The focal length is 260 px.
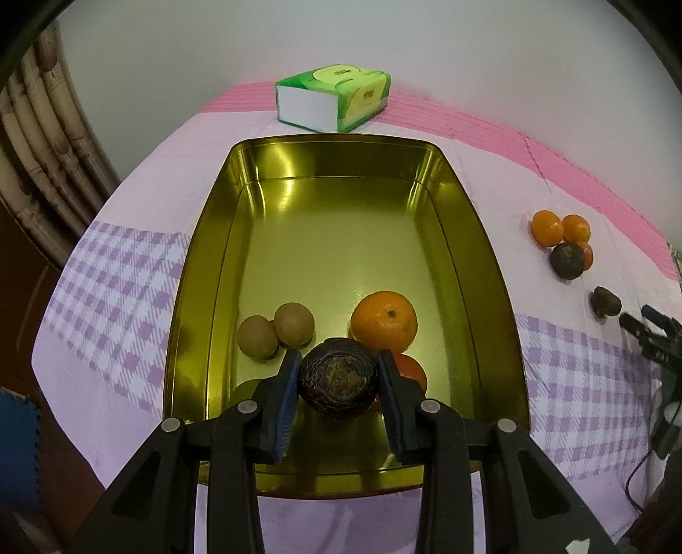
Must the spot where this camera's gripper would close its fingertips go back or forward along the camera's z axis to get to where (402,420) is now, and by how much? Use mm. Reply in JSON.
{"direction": "back", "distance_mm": 56}

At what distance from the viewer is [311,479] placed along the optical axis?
0.376 feet

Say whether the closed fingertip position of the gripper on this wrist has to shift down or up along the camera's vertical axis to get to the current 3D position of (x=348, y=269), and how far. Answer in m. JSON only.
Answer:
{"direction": "up", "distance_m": 0.049}

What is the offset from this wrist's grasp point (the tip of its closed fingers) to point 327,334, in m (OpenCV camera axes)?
(-0.007, -0.007, 0.028)

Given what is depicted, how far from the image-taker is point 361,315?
141 mm

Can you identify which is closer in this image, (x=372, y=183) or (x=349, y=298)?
(x=349, y=298)

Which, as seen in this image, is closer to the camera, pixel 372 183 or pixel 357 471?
pixel 357 471

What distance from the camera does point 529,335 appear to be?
161 mm

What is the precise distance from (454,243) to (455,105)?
35.5 cm

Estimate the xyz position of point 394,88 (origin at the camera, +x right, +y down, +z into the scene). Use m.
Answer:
(0.096, -0.353, 0.354)

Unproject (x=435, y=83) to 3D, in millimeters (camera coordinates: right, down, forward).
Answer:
(164, -353, 324)

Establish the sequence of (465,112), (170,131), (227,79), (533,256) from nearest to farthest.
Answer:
(533,256) → (465,112) → (227,79) → (170,131)

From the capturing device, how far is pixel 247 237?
19.0 cm

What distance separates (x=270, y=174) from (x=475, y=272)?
7.34 inches

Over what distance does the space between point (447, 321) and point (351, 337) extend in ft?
0.216

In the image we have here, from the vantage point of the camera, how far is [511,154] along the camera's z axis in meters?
0.291

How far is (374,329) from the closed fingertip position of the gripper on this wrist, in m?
0.024

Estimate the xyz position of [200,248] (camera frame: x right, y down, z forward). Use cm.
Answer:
(-8.3, -2.5, 14.1)

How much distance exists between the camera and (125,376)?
0.440 feet

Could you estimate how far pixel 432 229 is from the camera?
20.3cm

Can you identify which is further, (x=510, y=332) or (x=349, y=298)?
(x=349, y=298)

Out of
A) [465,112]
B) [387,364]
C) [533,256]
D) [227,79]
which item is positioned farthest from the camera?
[227,79]

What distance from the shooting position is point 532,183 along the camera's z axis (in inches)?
10.34

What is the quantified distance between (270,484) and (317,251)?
15.1 centimetres

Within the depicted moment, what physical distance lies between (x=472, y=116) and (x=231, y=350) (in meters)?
0.490

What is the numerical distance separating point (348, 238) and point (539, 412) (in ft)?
0.647

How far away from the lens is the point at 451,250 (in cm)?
18.9
